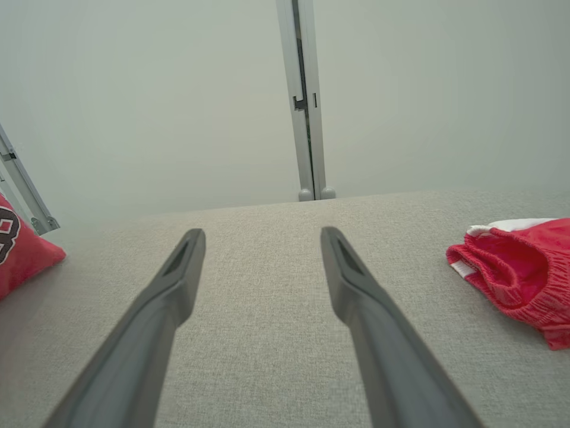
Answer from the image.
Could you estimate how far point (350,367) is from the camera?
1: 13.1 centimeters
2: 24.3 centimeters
2
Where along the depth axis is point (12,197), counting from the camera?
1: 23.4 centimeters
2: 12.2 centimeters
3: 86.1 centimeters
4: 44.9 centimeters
3
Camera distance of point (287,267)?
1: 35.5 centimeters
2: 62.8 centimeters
1
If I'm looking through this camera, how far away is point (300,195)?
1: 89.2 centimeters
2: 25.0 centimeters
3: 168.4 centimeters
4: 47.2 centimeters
1
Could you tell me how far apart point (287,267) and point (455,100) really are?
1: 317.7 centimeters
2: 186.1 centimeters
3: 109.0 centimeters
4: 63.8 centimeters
4
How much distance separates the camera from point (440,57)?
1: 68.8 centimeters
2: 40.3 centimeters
1
